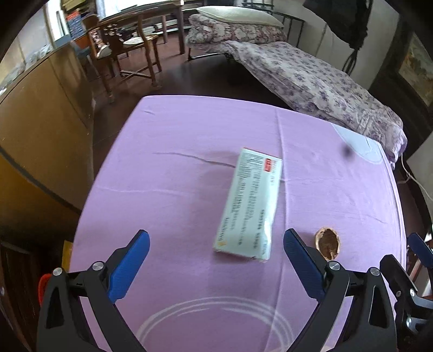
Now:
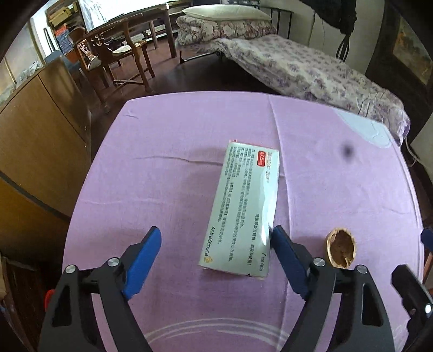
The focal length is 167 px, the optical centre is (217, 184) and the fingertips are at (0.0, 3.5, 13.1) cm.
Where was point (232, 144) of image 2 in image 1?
[244, 151]
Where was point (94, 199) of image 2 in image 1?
[112, 187]
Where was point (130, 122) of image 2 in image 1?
[147, 118]
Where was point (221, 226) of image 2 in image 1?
[234, 217]
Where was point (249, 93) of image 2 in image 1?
[259, 104]
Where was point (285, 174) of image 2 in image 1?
[285, 179]
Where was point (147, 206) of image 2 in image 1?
[165, 196]
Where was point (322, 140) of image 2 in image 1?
[319, 153]
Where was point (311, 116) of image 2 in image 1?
[312, 130]
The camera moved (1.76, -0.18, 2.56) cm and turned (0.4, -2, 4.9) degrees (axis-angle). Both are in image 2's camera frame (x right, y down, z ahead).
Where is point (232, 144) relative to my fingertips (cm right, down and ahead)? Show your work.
Same point in image 1: (244, 151)
Lens distortion: small
Corrected for the turn = (244, 151) rotated by (-0.4, 2, -4.9) degrees = (247, 150)
Shift in x = 247 - 232 = 15 px
Pixels from centre = 247 - 217 = 30 px
Depth = (focal length · move right - pixels from centre · move ahead) / shift = (167 · 1.76 - 30 · 2.56) / 15 = (293.92 - 76.8) / 15 = 217.12 / 15 = 14.5 cm
Right of the camera = (x - centre x) · depth / focal length = (232 - 217) · 14.5 / 167 = 1.3 cm
Down from the camera = (y - centre y) · depth / focal length = (144 - 184) · 14.5 / 167 = -3.5 cm
Offset = (right, down, depth) - fingertips = (1.3, -3.5, 14.5) - (0.0, 3.5, 13.1) = (1.3, -7.0, 1.4) cm
Between the fingers? no
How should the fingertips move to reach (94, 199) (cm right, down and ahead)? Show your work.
Same point in image 1: (112, 187)
Lens distortion: too large to triangulate
Estimated depth ≈ 14.4 cm
Right of the camera ≈ -13.2 cm
Down from the camera ≈ 1.7 cm
Offset = (right, down, depth) - fingertips = (-13.2, 1.7, 14.4) - (0.0, 3.5, 13.1) = (-13.2, -1.8, 1.3) cm
Between the fingers? no
